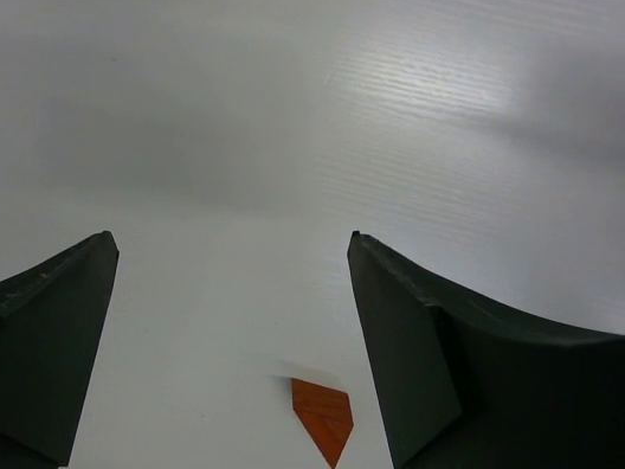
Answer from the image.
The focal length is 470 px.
Estimate the camera's range to the wedge.
A: 0.298 m B: 0.557 m
A: 0.298 m
What's the sideways correction so the jaws line up with the wedge?
A: right by 0.054 m B: left by 0.054 m
A: right by 0.054 m
